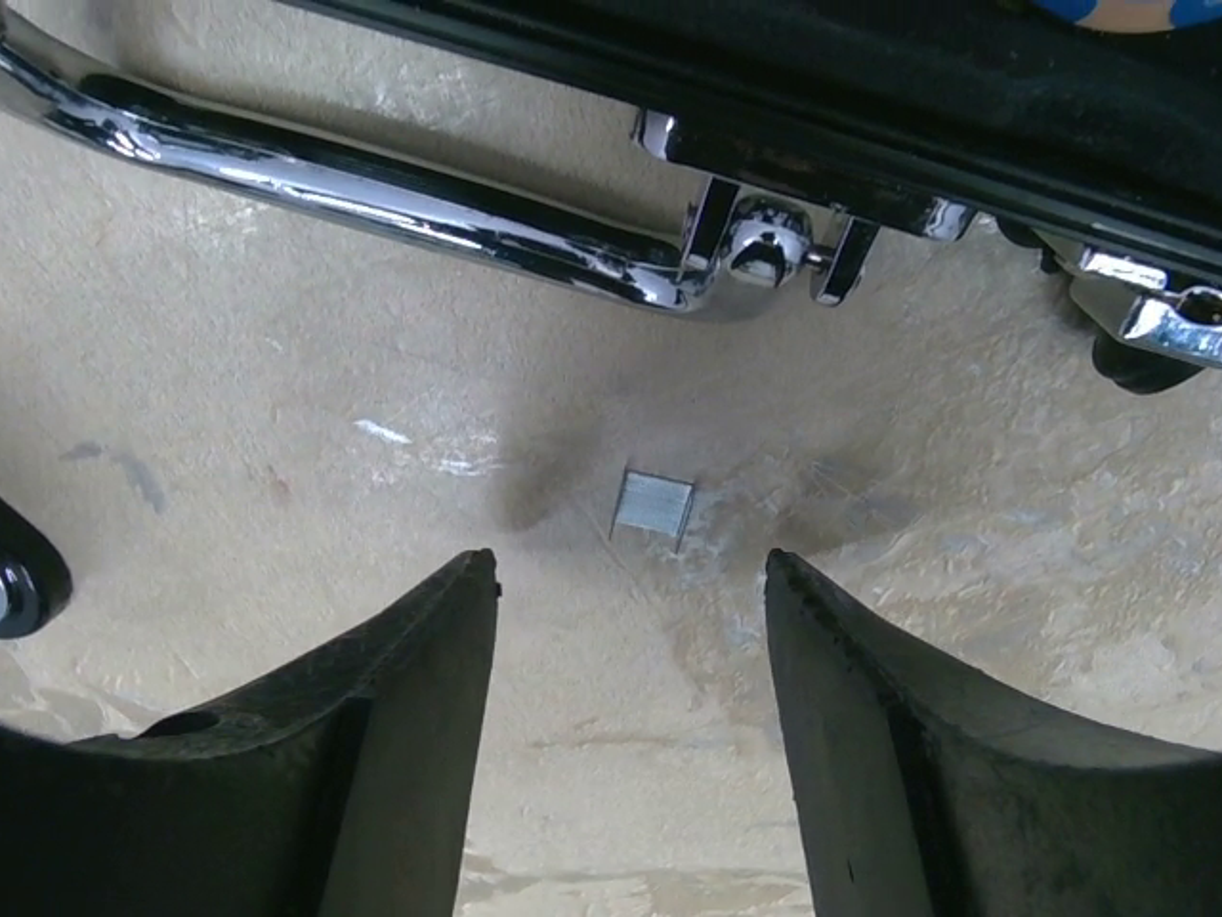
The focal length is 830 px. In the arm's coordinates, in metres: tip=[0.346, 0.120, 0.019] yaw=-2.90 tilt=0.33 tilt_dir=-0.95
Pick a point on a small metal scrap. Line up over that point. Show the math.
Small metal scrap: pixel (657, 497)
Going straight down, the gripper lands at: (634, 572)
Error right in the image ≈ 0.005 m
Error up in the image ≈ 0.018 m
Image right, in the arm's axes = (cos(yaw), sin(yaw)) = (cos(-2.90), sin(-2.90)) = (-0.971, -0.239)
Image up, in the arm's axes = (-sin(yaw), cos(yaw)) = (0.239, -0.971)
Move = error right × image right + error up × image up = 0.005 × (-0.971, -0.239) + 0.018 × (0.239, -0.971) = (-0.001, -0.019) m
Target = tip + move = (0.346, 0.120) + (-0.001, -0.019) = (0.345, 0.101) m
Length of the move = √((-0.001)² + (-0.019)²) = 0.019 m
Lined up before the move (within 0.02 m)? 0.019 < 0.02, so yes
